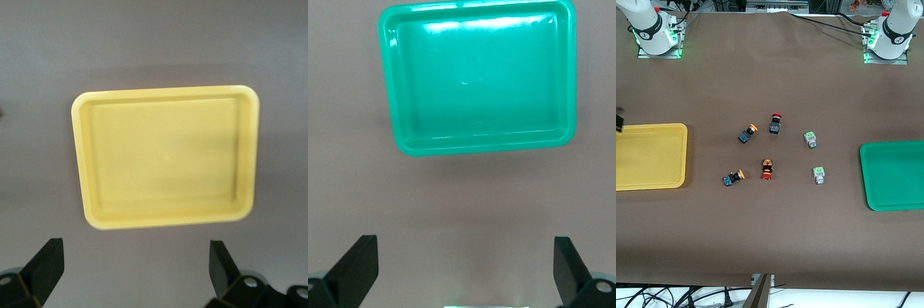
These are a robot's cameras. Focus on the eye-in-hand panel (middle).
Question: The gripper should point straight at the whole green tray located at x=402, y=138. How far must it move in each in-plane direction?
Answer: Left by 14.3 centimeters; up by 1.2 centimeters

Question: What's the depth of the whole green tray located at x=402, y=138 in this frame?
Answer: Around 55.0 centimeters

